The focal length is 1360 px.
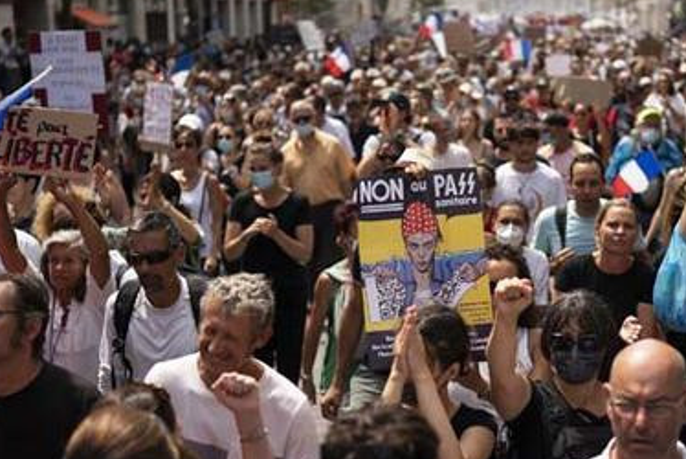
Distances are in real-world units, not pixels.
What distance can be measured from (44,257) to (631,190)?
4057 mm

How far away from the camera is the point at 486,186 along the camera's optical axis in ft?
30.6

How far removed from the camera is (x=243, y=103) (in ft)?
62.1

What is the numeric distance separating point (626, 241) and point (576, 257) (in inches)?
11.2

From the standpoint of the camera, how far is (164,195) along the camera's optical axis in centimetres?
878

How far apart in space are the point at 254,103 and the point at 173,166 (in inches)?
393

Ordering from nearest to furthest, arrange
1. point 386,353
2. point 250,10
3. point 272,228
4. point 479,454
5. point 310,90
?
point 479,454 → point 386,353 → point 272,228 → point 310,90 → point 250,10

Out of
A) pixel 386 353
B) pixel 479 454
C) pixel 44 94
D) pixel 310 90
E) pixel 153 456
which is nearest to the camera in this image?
pixel 153 456

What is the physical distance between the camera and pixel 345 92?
1742cm

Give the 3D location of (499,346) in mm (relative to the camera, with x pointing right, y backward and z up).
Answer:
(501, -4315, -372)

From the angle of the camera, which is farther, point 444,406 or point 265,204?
point 265,204

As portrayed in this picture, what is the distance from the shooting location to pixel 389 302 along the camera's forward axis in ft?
17.3

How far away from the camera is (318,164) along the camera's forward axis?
1011 centimetres

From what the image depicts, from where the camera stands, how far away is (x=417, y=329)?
417cm

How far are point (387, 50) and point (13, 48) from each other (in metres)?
13.2

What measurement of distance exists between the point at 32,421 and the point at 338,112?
12113mm

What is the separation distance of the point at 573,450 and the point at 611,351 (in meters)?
1.18

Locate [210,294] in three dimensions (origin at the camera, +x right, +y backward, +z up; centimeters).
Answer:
(-41, -424, -20)

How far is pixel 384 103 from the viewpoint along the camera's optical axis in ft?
39.1

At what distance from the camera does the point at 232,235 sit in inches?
315

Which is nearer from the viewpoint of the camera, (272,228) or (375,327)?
(375,327)

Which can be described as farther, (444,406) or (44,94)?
(44,94)

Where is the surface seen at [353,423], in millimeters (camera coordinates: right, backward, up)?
(21, -2883, -412)
